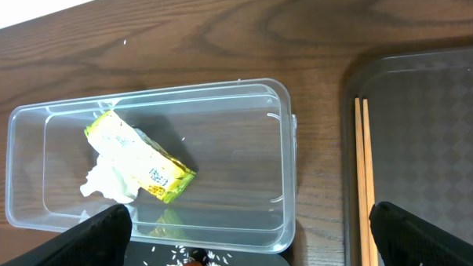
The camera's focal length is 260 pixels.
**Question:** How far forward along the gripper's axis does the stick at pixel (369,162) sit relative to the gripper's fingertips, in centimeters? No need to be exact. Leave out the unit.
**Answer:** 14

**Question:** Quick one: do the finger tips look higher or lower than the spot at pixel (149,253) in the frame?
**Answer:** higher

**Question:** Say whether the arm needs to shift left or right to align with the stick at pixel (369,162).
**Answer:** right

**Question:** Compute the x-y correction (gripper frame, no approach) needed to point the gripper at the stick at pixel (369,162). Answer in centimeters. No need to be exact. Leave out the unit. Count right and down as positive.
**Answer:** [12, 7]

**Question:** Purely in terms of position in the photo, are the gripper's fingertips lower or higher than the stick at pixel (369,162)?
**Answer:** lower

